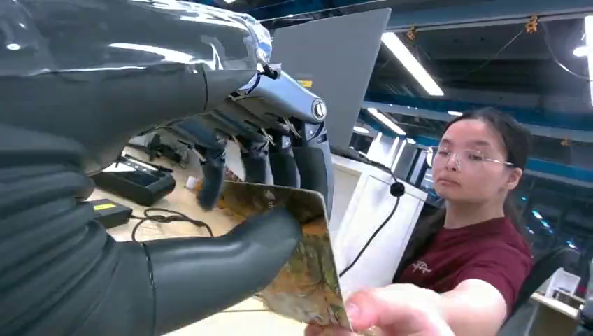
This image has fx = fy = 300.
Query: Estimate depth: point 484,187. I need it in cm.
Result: Point 484,187 sits about 62 cm away.
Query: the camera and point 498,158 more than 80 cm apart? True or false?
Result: false
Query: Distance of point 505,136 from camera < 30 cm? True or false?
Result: false
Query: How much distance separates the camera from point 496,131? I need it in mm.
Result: I'd say 612 mm.
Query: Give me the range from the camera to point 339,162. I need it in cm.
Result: It's roughly 52 cm from the lens.
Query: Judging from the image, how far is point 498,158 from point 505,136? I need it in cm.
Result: 5 cm
